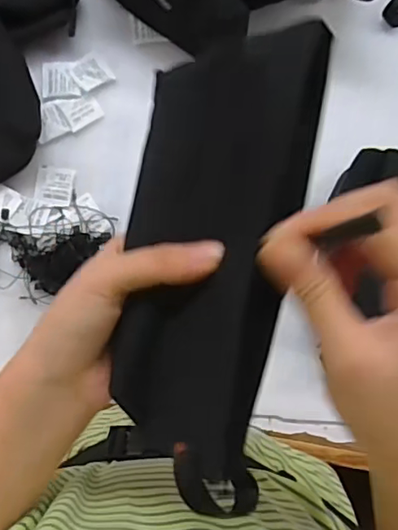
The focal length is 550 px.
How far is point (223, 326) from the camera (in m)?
0.23
